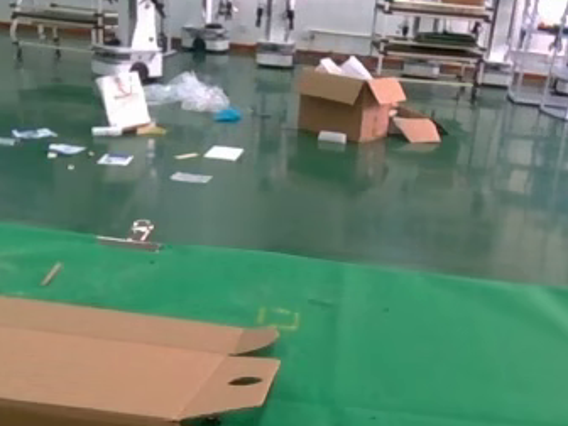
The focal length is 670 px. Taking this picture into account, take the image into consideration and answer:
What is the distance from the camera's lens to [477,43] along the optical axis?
224.28 inches

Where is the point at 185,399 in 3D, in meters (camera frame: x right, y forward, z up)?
(-0.063, 0.419, -0.120)

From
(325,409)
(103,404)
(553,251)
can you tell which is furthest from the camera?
(553,251)

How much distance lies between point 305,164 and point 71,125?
1.49 m

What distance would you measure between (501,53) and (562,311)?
18.201 feet

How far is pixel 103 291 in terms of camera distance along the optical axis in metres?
0.65

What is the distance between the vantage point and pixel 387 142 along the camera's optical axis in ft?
14.41

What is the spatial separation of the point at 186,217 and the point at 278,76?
3.26 metres

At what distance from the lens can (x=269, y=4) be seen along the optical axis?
6078 millimetres

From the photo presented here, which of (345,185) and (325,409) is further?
(345,185)

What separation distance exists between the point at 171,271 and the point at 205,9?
593.6 centimetres

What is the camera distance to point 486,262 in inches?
111.50

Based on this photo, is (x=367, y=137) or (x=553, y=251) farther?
(x=367, y=137)

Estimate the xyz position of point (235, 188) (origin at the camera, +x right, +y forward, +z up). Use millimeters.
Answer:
(-241, 3405, 118)

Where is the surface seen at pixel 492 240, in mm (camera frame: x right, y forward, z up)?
(978, 3068, -132)

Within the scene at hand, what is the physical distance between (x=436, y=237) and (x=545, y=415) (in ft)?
8.49

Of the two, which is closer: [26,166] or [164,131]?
[26,166]

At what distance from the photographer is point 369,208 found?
3315 millimetres

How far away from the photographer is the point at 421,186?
3659mm

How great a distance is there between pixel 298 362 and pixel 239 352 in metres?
0.05

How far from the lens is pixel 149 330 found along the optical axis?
0.58 m

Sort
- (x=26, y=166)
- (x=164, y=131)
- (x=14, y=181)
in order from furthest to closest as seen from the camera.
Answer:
(x=164, y=131)
(x=26, y=166)
(x=14, y=181)

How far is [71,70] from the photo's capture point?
5605 millimetres
